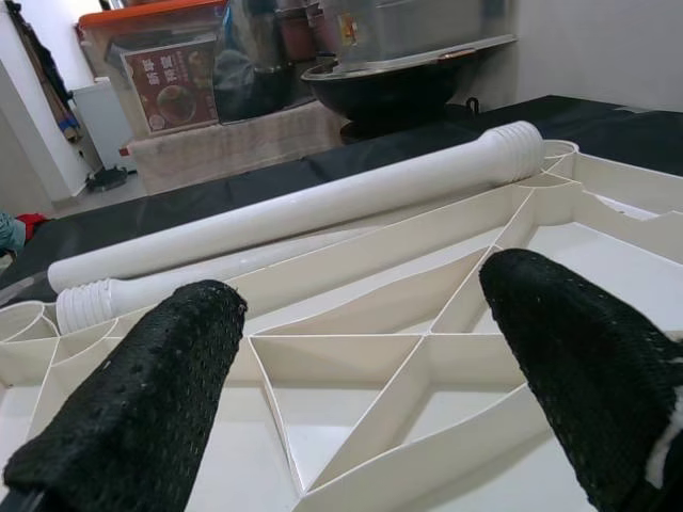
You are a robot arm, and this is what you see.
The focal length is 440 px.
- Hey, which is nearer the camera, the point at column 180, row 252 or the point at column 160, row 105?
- The point at column 180, row 252.
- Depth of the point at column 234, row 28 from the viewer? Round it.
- About 40 inches.
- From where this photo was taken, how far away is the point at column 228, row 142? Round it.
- About 43 inches.
